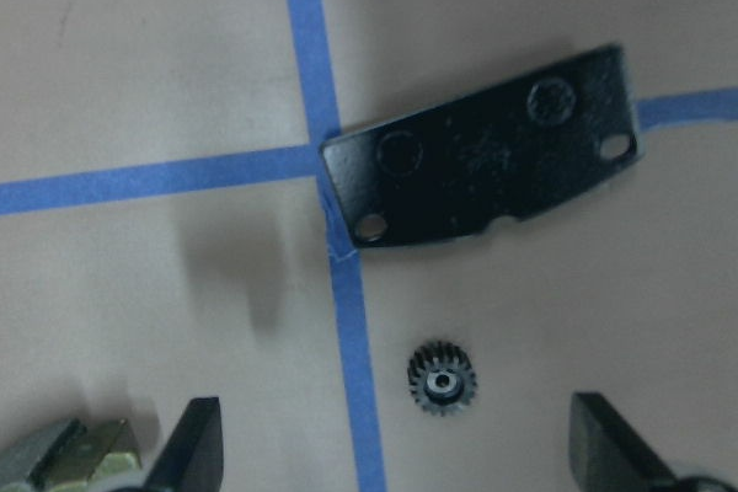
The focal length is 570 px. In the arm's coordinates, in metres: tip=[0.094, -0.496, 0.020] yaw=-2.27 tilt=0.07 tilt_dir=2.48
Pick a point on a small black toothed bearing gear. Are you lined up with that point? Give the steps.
Small black toothed bearing gear: pixel (440, 375)
Going straight down, the gripper lands at: (385, 356)
Offset right in the picture ≈ 0.018 m
Offset up in the picture ≈ -0.004 m
Picture right, in the arm's axes = (cos(yaw), sin(yaw)) = (cos(-2.27), sin(-2.27)) = (-0.644, -0.765)
Picture up, in the arm's axes = (-sin(yaw), cos(yaw)) = (0.765, -0.644)
Move = offset right × picture right + offset up × picture up = 0.018 × (-0.644, -0.765) + (-0.004) × (0.765, -0.644) = (-0.015, -0.011) m
Goal = tip + move = (0.094, -0.496) + (-0.015, -0.011) = (0.079, -0.507) m
Distance to move = √((-0.015)² + (-0.011)²) = 0.019 m
Lined up (within 0.02 m)? 0.019 < 0.02, so yes
